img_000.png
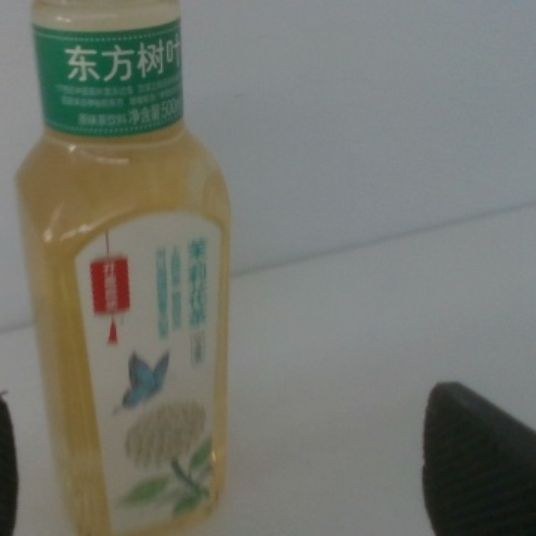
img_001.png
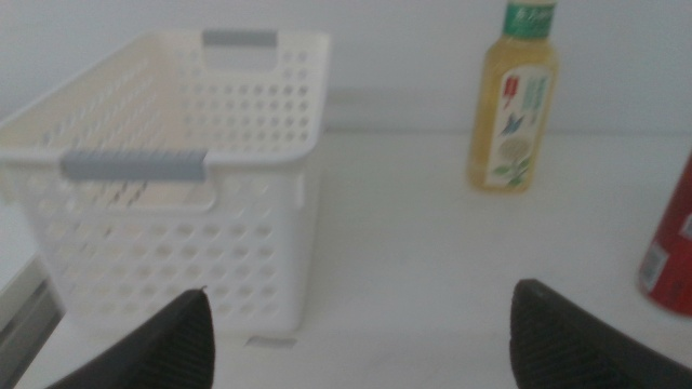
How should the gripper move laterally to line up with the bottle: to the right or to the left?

right

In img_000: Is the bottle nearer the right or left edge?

left

